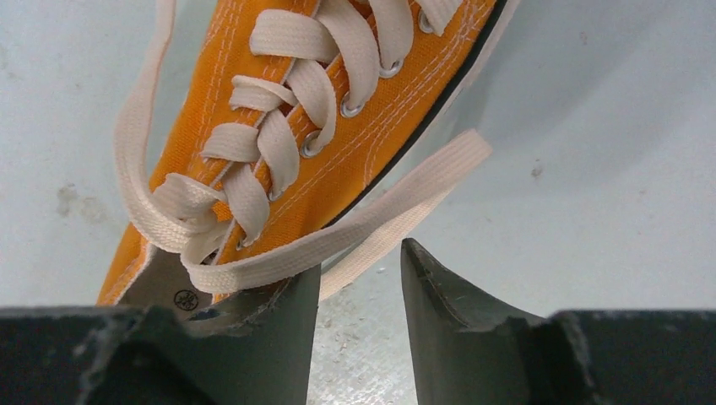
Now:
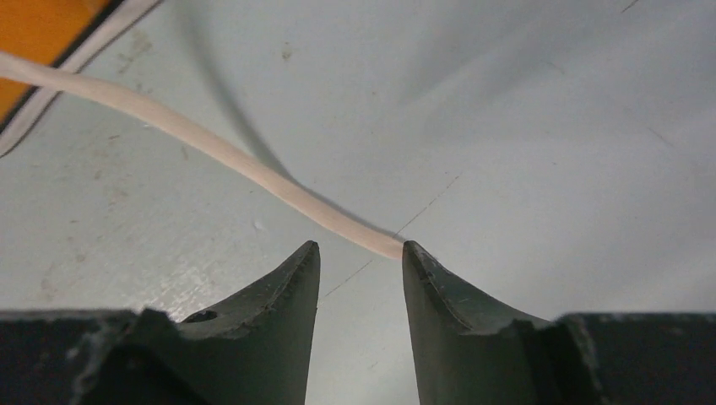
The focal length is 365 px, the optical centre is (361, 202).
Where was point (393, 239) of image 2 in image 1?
hidden
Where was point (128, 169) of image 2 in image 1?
[360, 313]
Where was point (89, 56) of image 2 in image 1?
hidden
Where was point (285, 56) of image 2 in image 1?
[534, 174]
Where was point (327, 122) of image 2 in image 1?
[581, 232]
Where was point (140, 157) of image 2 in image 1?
[373, 300]
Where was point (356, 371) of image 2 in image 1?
out of view
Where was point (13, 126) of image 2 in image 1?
hidden
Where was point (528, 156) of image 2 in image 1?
out of view
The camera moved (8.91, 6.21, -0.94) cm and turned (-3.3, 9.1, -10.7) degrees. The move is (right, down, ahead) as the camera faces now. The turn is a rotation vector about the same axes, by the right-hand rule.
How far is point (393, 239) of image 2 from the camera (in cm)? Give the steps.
Same point in image 1: hidden, so can't triangulate
Estimated depth ≈ 22.0 cm
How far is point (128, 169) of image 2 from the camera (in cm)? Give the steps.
Same point in image 1: (360, 313)
Lens distortion: small
Corrected for the turn = (360, 313) rotated by (3.3, -9.1, 10.7) degrees = (283, 285)
Parallax in x = 283 - 128 = 155 px
Pixels from centre = 283 - 361 = -78 px
Depth = (focal length · move right - pixels from centre · move ahead) / parallax = (365 · 8.91 - (-78) · (-0.94)) / 155 = (3252.15 - 73.32) / 155 = 3178.83 / 155 = 20.5 cm
